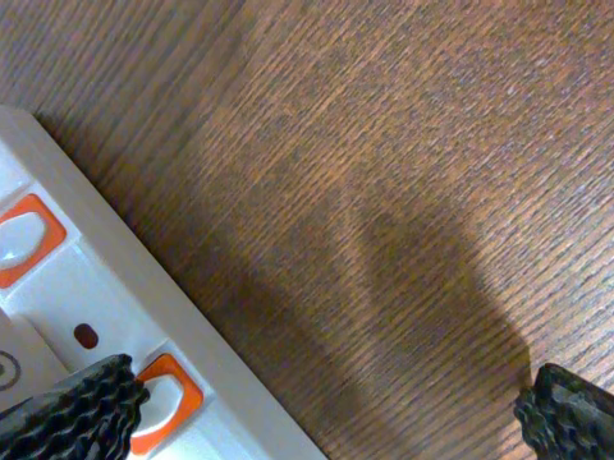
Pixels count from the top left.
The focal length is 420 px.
(1) camera to the orange-red switch at (172, 382) distance pls
Solution: 10.3 centimeters
(2) Could you estimate how far pixel (472, 141) is from the camera?
Solution: 9.6 centimeters
(3) Using depth, how far is pixel (280, 378) from pixel (470, 309)?
Solution: 5.6 centimeters
(4) How far is pixel (280, 378) from where the picture was taken?
Solution: 11.9 centimeters
(5) From this vantage point, how far off is pixel (331, 385)?
Solution: 11.4 centimeters
(6) camera to pixel (68, 113) distance pls
Solution: 13.2 centimeters
